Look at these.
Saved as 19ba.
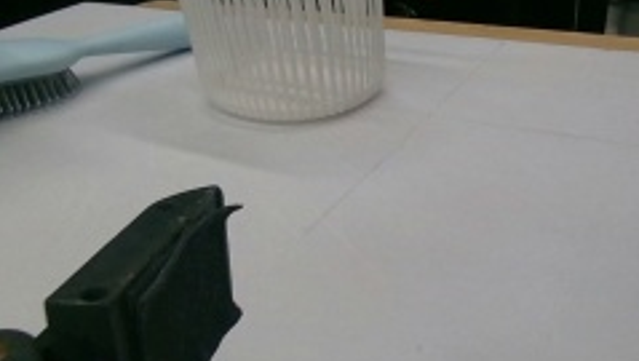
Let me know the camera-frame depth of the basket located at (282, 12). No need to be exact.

13 inches.

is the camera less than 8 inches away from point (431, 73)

Nope.

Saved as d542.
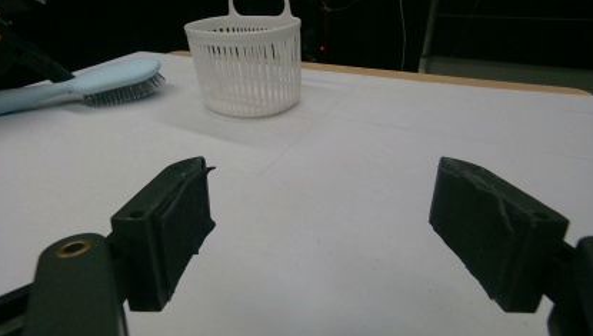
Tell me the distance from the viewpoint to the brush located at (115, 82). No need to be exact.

16 inches.

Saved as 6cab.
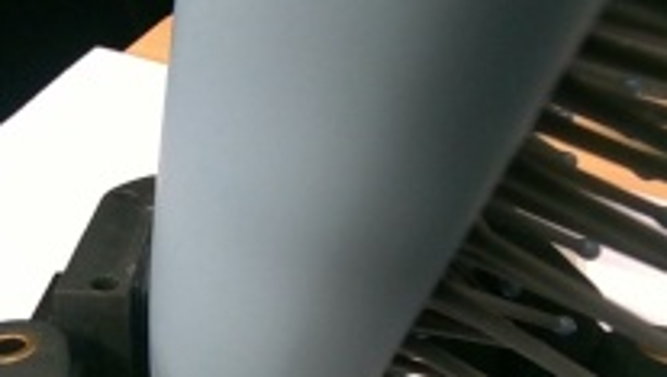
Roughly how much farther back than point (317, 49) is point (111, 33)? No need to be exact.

55 inches.

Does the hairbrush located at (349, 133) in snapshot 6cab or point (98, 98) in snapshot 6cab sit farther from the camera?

Point (98, 98) in snapshot 6cab.

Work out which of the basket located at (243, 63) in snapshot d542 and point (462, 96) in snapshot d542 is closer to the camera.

The basket located at (243, 63) in snapshot d542.

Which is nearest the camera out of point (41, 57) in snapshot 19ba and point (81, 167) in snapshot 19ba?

Point (81, 167) in snapshot 19ba.

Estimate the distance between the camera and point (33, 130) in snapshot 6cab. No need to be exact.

21 inches.

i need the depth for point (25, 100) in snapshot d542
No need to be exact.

16 inches.

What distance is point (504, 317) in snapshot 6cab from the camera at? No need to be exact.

3 inches.

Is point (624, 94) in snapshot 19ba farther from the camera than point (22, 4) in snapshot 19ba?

Nope.

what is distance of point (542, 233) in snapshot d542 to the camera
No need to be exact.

3 inches.

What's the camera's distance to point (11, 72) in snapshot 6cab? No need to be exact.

49 inches.

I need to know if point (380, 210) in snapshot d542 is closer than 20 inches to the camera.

Yep.

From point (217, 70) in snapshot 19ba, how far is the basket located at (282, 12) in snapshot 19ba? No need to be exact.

3 inches.

